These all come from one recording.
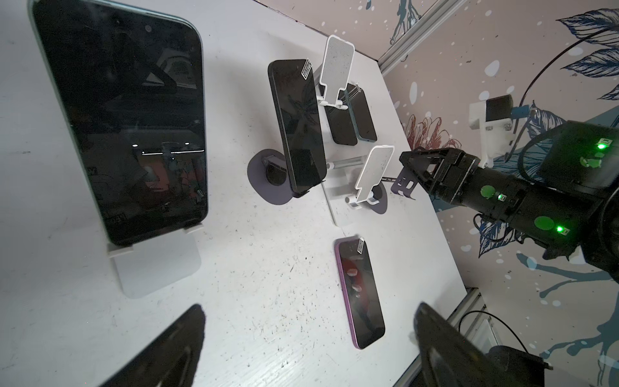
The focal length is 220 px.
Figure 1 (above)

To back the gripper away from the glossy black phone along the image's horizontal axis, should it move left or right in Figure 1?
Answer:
Right
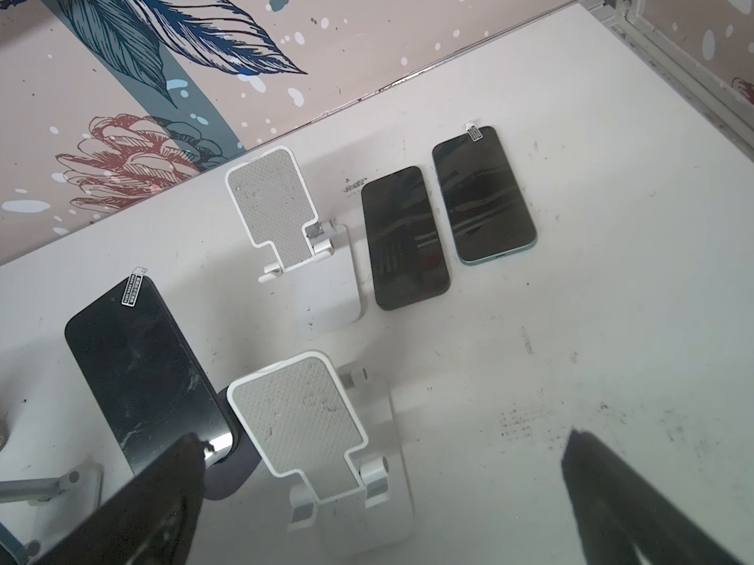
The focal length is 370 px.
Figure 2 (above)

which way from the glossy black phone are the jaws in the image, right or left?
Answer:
Left
